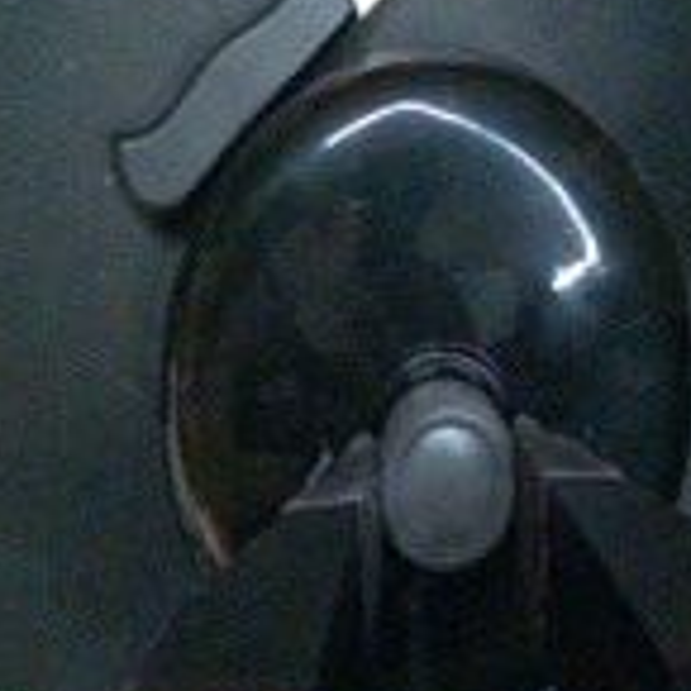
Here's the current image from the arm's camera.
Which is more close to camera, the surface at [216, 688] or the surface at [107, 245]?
The surface at [216, 688].
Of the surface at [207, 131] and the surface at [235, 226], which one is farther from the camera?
My answer is the surface at [207, 131].
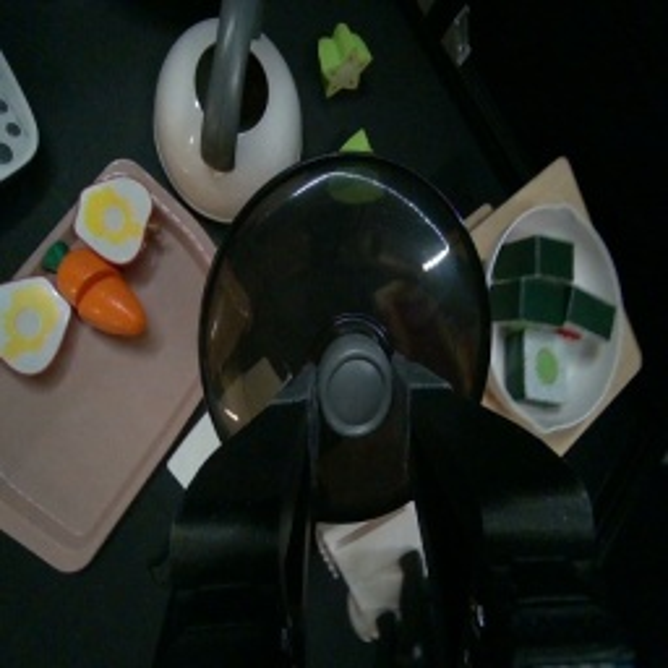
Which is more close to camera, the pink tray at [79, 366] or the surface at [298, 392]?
The surface at [298, 392].
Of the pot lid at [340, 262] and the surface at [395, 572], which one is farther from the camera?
My answer is the surface at [395, 572].
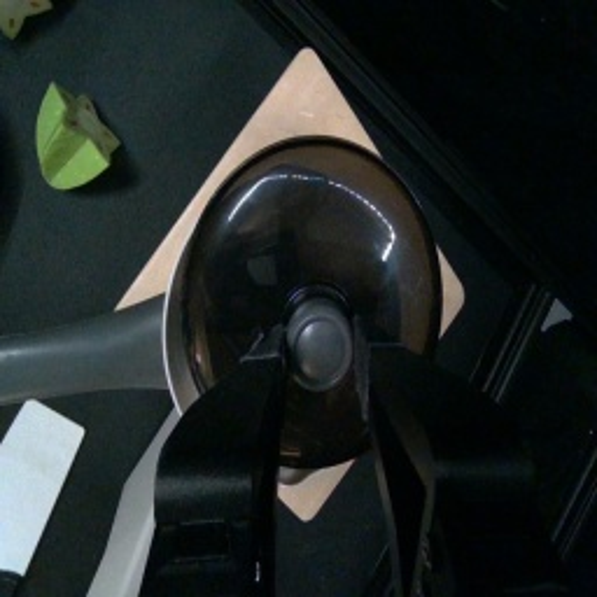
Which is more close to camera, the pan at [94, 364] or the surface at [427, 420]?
The surface at [427, 420].
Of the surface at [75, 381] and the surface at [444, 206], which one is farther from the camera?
My answer is the surface at [444, 206].
